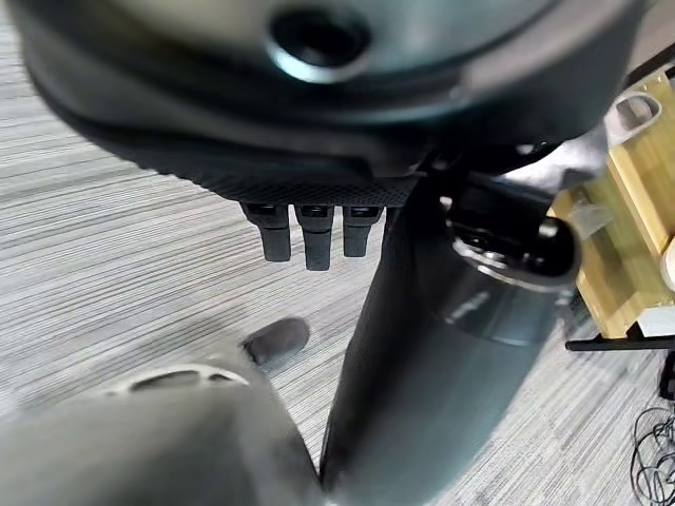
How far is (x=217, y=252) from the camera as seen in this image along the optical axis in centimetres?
55.9

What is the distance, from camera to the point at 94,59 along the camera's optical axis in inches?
1.77

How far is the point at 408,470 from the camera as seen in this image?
0.073 meters

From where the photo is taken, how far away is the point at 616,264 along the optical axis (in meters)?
0.839

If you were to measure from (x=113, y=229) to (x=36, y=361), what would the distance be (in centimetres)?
21.6

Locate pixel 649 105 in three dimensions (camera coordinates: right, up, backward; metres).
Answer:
(0.613, 0.332, -0.647)

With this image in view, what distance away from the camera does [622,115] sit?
62.8 centimetres

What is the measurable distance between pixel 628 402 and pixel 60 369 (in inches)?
51.84

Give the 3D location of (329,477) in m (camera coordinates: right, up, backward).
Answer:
(-0.006, -0.059, -0.089)

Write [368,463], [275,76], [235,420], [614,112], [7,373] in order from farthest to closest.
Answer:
1. [614,112]
2. [7,373]
3. [235,420]
4. [368,463]
5. [275,76]

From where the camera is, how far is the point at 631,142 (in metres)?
0.682

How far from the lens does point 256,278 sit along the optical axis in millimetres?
575

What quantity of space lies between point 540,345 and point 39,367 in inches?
25.10

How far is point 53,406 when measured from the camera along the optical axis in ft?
1.486

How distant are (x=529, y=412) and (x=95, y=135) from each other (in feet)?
3.075

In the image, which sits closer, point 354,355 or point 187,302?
point 354,355

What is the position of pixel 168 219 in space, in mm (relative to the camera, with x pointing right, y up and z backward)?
(-311, 79, -541)

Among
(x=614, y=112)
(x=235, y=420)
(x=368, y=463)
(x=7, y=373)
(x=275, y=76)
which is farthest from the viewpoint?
(x=614, y=112)

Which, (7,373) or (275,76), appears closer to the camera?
(275,76)

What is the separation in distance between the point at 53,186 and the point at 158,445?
591 millimetres

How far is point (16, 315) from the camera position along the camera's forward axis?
0.453 metres

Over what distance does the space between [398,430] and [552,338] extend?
943mm

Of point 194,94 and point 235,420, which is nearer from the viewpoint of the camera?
point 194,94
